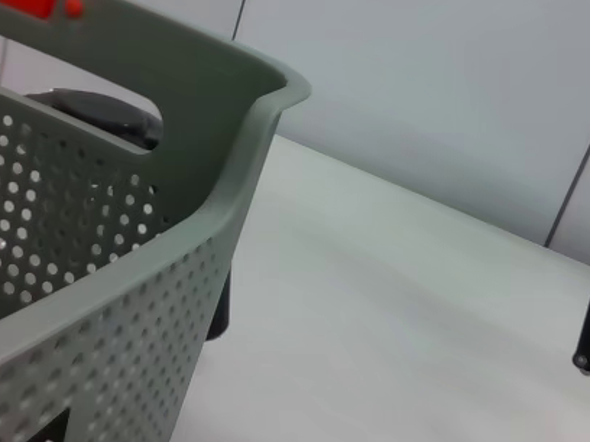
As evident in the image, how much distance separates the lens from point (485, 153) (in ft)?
2.92

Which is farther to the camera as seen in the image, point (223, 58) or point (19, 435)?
point (223, 58)

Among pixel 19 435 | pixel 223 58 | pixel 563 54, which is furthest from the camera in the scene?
pixel 563 54

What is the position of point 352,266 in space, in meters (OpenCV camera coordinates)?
(0.044, 0.035, 0.678)

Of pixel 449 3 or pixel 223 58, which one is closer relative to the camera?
pixel 223 58

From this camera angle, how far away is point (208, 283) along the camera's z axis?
1.067 ft

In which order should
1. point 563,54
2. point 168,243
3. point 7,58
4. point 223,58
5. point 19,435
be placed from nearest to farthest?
1. point 19,435
2. point 168,243
3. point 223,58
4. point 7,58
5. point 563,54

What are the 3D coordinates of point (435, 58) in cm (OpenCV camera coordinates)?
(14.0, -16.2, 87.4)

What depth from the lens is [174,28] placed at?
365mm

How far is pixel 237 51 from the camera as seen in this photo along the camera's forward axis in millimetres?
353

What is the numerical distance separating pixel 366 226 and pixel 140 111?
0.33 meters

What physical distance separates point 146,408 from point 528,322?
0.43 metres

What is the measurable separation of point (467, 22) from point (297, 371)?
469mm

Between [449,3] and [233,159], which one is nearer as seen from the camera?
[233,159]

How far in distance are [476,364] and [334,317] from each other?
3.96 inches

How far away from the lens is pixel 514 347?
63.7cm

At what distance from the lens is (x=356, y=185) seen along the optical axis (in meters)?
0.86

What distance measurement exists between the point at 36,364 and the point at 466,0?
71.7 centimetres

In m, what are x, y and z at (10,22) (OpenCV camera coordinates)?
(-0.126, -0.088, 0.395)

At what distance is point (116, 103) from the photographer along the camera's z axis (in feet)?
1.54

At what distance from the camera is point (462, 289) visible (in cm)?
70.2

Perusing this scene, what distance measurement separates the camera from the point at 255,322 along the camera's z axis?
553 mm

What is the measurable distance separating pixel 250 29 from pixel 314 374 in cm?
50.5
